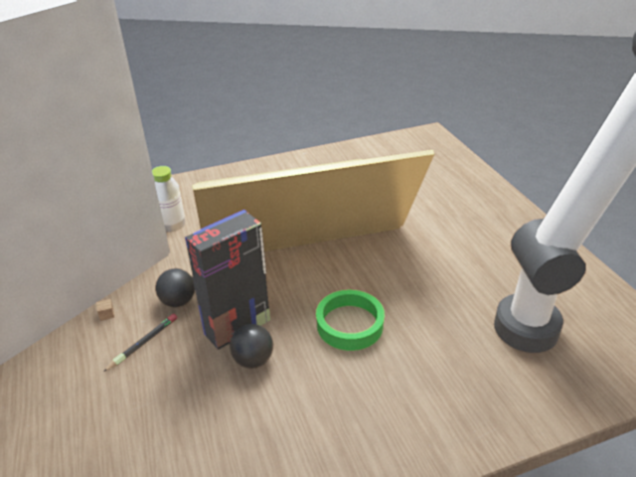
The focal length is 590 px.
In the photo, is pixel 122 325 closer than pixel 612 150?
No

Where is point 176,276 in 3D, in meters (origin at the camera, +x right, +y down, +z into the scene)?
(-0.199, 0.054, 0.825)

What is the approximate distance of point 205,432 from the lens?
688 millimetres

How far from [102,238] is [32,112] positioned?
0.212 metres

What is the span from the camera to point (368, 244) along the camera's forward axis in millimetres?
962

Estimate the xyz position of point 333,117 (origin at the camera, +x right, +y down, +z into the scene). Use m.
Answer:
(0.072, -0.568, 2.756)

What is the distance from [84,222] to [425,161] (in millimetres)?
476

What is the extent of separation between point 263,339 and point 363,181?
26.3 cm

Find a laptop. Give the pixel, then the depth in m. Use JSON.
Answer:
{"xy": [319, 199], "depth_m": 0.845}

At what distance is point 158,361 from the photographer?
0.775 metres

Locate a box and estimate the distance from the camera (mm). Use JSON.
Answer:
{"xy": [229, 276], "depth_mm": 734}

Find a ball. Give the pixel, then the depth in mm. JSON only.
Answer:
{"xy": [175, 287], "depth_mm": 819}

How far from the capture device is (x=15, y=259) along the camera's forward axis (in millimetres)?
734

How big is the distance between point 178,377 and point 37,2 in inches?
18.78

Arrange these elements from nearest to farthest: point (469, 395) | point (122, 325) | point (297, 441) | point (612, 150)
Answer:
1. point (612, 150)
2. point (297, 441)
3. point (469, 395)
4. point (122, 325)

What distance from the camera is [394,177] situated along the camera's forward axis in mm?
839

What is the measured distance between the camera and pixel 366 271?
35.79 inches

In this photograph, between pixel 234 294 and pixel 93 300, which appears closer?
pixel 234 294

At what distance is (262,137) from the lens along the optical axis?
102.90 inches

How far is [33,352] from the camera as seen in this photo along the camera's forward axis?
79.2cm
